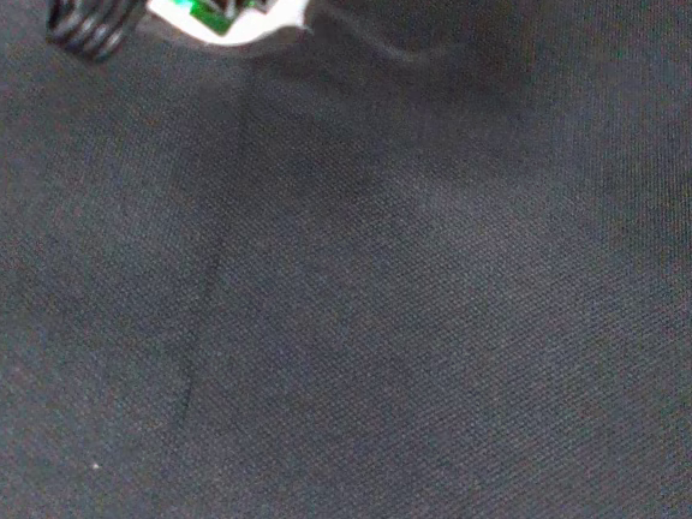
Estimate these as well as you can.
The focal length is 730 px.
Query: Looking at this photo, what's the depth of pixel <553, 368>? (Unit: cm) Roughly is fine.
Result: 13
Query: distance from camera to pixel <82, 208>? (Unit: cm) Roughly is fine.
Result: 13
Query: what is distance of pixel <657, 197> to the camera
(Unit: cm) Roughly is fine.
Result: 14
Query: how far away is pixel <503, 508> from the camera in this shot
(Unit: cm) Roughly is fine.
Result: 12
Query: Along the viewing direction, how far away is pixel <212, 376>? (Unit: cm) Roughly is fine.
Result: 12
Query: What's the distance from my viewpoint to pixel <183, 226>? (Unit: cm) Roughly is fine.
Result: 13
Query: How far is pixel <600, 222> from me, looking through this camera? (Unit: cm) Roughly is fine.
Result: 14
